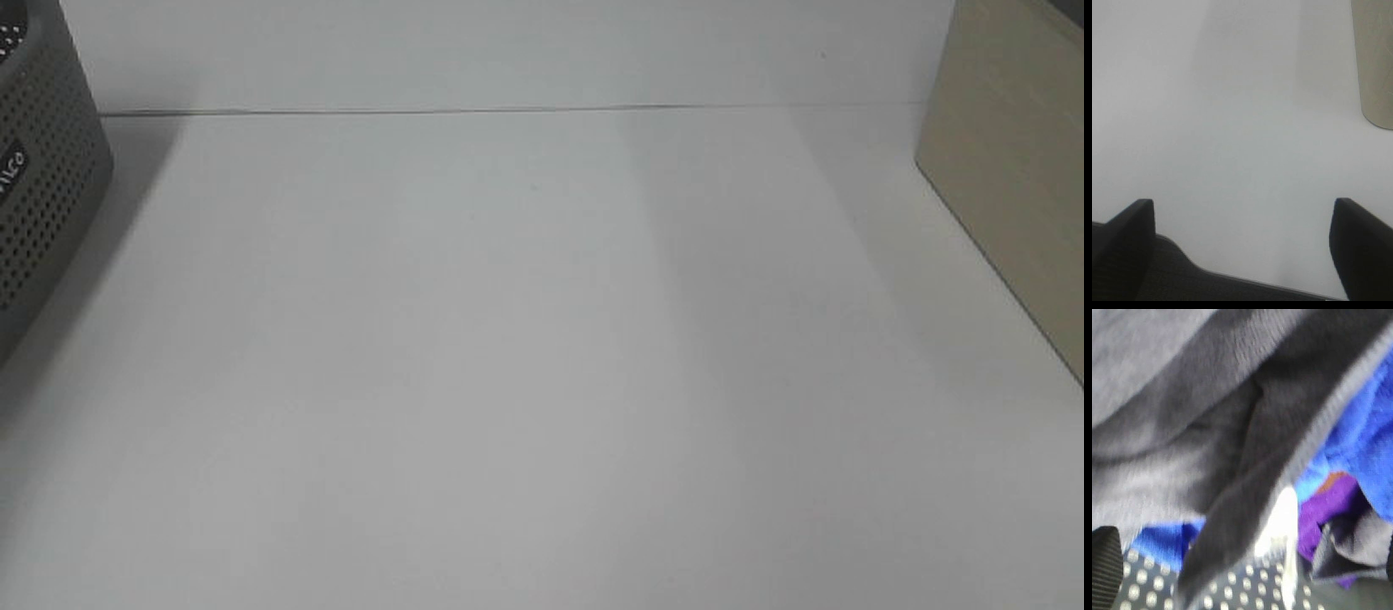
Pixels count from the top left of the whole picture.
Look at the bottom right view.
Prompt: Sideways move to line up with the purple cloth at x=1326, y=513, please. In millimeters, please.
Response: right 45 mm

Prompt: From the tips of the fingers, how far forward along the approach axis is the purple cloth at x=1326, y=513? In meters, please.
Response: 0.082 m

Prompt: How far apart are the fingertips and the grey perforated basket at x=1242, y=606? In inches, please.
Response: 4.2 in

